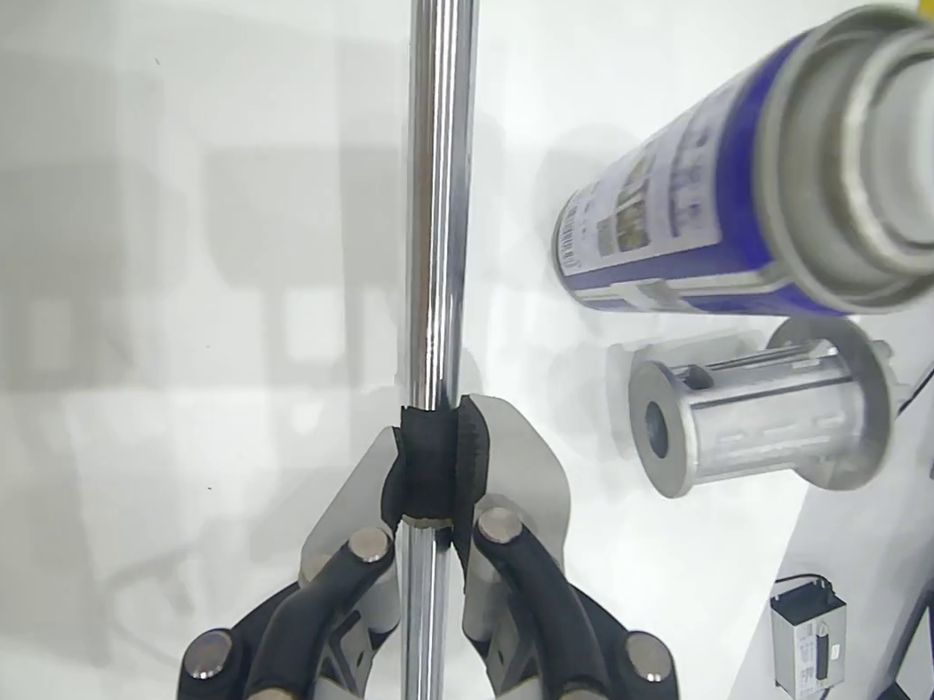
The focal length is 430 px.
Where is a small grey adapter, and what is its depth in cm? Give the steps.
Pixel: (807, 647)
Endpoints: (771, 637), (846, 637)
Apparent size = 846 - 771 = 75 px
Real size ≈ 15.2 cm
Depth = focal length * real size / apparent size = 430 * 15.2 / 75 = 87.1 cm
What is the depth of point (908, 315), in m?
0.750
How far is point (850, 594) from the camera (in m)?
0.888
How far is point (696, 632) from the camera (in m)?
0.200
